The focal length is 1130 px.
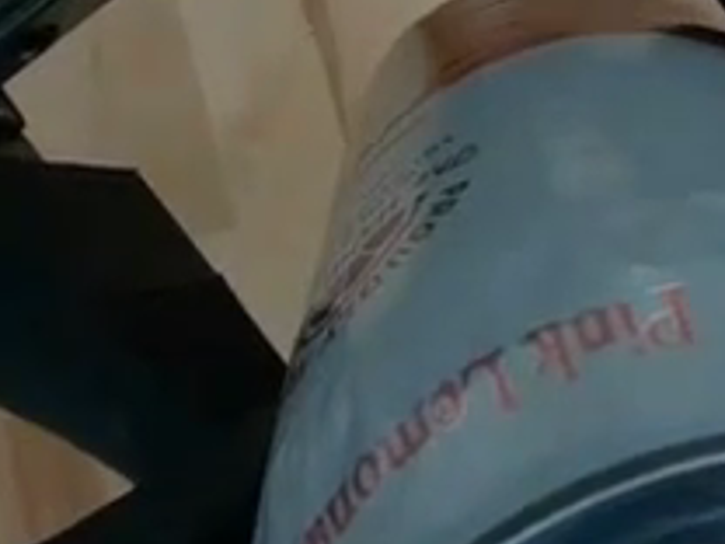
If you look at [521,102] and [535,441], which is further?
[521,102]

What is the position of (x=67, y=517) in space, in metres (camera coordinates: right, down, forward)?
(-0.097, 0.083, 0.407)

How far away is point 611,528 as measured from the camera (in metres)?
0.061

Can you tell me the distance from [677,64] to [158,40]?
37.5 cm

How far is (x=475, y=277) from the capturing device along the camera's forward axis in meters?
0.075

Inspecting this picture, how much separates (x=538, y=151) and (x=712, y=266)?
2.2 centimetres

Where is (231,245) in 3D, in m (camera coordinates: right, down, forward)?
(-0.045, -0.009, 0.424)

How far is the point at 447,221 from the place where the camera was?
0.083 meters

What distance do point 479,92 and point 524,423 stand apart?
1.72 inches

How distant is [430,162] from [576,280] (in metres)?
0.027

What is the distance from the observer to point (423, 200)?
0.291ft

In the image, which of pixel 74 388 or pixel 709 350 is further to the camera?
pixel 74 388

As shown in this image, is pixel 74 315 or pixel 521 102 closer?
pixel 521 102

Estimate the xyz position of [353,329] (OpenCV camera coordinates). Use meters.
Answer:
(0.000, 0.004, 0.082)

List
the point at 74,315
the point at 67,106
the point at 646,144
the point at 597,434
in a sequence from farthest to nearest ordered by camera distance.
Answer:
1. the point at 67,106
2. the point at 74,315
3. the point at 646,144
4. the point at 597,434

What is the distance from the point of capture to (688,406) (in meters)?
0.059

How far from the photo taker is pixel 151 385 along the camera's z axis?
0.122 metres

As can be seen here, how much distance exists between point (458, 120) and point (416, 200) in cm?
1.2

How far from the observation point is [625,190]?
0.252 feet

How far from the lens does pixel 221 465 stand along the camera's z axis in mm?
94

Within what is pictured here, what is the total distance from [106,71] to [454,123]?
0.374 m

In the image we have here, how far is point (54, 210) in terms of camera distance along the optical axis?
0.405 feet

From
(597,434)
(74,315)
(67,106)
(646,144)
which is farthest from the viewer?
(67,106)
